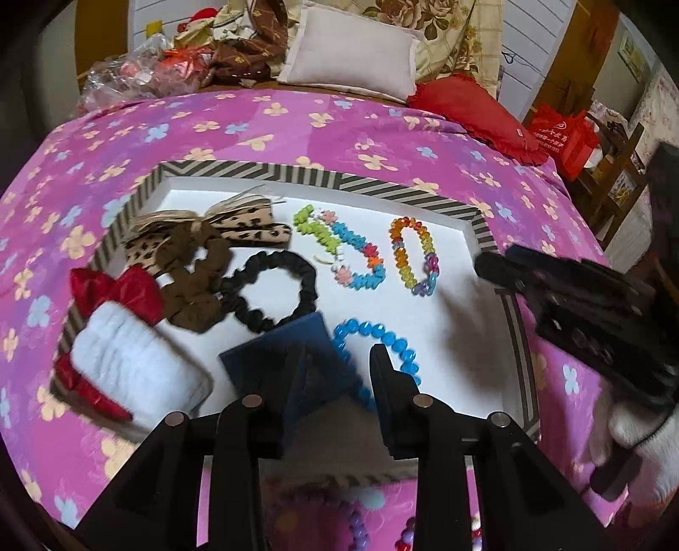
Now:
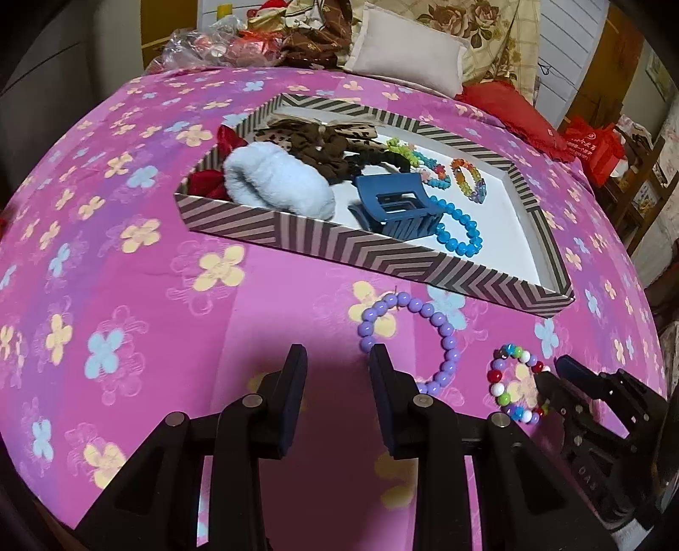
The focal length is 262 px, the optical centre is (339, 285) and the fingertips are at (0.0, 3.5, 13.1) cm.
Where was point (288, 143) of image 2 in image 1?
[154, 264]
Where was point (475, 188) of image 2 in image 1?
[422, 272]
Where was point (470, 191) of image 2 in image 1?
[414, 281]
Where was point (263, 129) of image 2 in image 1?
[131, 239]
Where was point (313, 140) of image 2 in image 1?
[182, 255]
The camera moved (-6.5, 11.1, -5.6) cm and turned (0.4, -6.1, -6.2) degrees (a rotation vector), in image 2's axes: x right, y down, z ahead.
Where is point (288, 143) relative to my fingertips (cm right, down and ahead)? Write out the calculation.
Match in image 1: (154, 264)
Lens distortion: too large to triangulate
Depth ≈ 22.5 cm
Right of the camera ≈ -5.0 cm
Down from the camera ≈ -13.8 cm
Offset = (right, down, depth) - fingertips = (-5.0, -13.8, 22.5) - (0.0, 3.5, 13.1) = (-5.0, -17.3, 9.4) cm
If I closed now, would that point be between the fingertips? no
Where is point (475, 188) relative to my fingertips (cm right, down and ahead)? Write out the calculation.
Match in image 1: (422, 272)
Lens distortion: too large to triangulate
Depth ≈ 26.6 cm
Right of the camera ≈ 16.1 cm
Down from the camera ≈ -11.5 cm
Offset = (right, down, depth) - fingertips = (16.1, -11.5, 26.6) - (0.0, 3.5, 13.1) = (16.1, -15.0, 13.5) cm
If I closed now, would that point be between the fingertips? no
